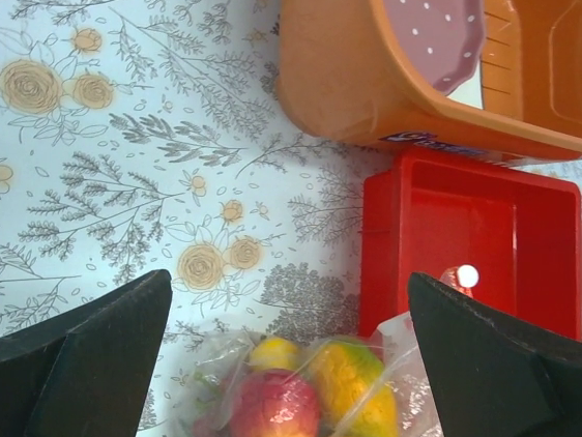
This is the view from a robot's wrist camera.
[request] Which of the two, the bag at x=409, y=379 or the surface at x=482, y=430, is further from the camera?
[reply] The bag at x=409, y=379 is farther.
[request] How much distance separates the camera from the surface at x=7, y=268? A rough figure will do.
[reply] The camera is 278 millimetres from the surface at x=7, y=268.
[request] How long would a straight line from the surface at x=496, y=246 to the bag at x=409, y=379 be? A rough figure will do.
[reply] The distance is about 298 millimetres.
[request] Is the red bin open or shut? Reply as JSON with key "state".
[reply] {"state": "open"}
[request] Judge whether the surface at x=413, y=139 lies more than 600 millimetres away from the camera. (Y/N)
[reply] N
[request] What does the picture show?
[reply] A gripper's two dark fingers are over a floral-patterned surface with a clear plastic bag of colourful round items, a red bin and an orange container.
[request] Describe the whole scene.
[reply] A pale surface printed with brown flowers and leafy sprigs fills much of the view. An orange container and an open red bin are on the right, and a clear plastic bag holding red and yellow items is at the bottom. Two dark gripper fingers reach in from the lower left and right.
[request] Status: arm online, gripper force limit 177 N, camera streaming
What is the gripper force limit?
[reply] 177 N
